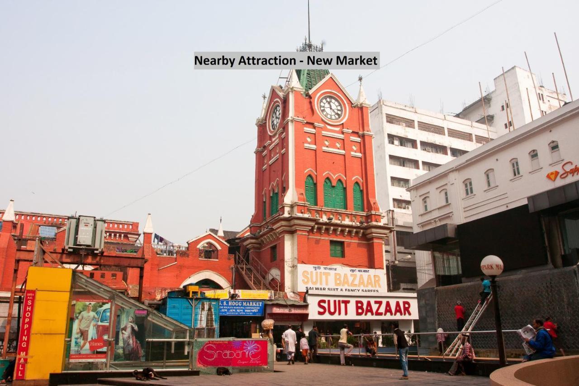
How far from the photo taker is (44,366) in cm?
1279

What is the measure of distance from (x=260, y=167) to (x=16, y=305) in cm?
2087

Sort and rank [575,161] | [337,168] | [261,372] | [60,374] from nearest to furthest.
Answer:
1. [60,374]
2. [261,372]
3. [575,161]
4. [337,168]

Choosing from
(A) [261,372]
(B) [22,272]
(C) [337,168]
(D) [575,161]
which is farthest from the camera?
(C) [337,168]

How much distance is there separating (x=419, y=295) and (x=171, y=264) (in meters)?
19.2

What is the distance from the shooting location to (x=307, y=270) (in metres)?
33.3

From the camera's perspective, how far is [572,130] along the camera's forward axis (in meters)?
27.2

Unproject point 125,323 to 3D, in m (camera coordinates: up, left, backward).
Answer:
(-3.80, 4.76, -14.24)

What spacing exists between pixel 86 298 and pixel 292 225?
68.0ft

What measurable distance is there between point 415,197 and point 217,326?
20.3 m

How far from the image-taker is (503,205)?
31125mm

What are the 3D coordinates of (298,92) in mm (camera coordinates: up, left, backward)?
(7926, -696, -38625)

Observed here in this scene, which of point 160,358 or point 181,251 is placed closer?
point 160,358

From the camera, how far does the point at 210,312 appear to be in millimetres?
26719

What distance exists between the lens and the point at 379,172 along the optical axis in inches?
2283

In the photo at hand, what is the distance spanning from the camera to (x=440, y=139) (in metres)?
63.2

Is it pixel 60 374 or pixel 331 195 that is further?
pixel 331 195

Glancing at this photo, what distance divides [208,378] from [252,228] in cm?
2624

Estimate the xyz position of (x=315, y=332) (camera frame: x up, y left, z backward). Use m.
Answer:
(-6.25, -1.19, -21.97)

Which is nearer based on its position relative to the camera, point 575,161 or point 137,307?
point 137,307

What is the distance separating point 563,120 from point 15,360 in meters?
28.4

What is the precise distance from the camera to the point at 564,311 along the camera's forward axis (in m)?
17.0

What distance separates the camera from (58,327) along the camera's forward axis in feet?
43.4
